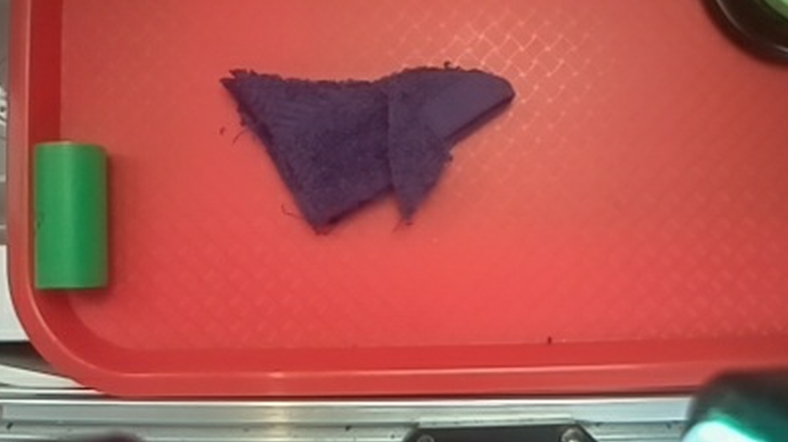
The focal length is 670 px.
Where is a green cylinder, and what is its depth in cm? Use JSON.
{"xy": [71, 215], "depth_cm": 26.5}
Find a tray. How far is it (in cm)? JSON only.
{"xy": [471, 332], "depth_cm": 28.7}
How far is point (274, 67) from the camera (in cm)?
29.0
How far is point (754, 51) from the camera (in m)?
0.290
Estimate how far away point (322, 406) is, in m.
0.282
